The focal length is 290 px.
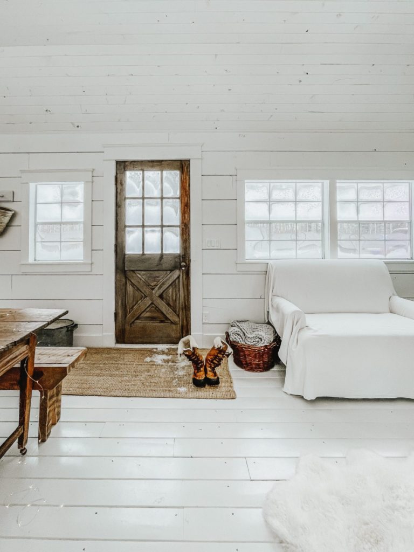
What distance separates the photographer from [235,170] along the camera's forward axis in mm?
3064

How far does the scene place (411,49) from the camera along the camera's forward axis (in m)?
2.34

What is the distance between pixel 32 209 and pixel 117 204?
3.05 feet

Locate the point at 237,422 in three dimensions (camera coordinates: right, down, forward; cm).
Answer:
(18, 86, 170)

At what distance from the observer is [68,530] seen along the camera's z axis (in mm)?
1020

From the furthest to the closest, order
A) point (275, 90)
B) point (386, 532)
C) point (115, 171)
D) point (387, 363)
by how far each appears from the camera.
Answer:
point (115, 171), point (275, 90), point (387, 363), point (386, 532)

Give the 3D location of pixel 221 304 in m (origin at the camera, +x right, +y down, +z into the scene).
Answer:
(0.15, 0.31, 3.10)

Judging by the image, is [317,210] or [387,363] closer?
[387,363]

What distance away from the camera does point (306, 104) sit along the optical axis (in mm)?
2758

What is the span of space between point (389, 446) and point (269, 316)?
4.96 feet

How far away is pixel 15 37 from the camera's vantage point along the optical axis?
7.34 ft

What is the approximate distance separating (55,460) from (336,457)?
1335 millimetres

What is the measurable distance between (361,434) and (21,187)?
369cm

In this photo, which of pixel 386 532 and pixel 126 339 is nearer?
pixel 386 532

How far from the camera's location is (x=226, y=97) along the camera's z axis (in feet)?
8.80

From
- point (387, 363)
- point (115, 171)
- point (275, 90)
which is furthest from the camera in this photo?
point (115, 171)

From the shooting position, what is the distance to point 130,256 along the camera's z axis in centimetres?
311

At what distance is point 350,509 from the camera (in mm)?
1042

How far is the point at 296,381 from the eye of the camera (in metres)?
1.99

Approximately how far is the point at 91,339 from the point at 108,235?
1128 mm

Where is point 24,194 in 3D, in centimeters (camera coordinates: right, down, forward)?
(-195, -87, 309)

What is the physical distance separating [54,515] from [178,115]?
307 centimetres

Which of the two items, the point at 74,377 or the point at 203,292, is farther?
the point at 203,292
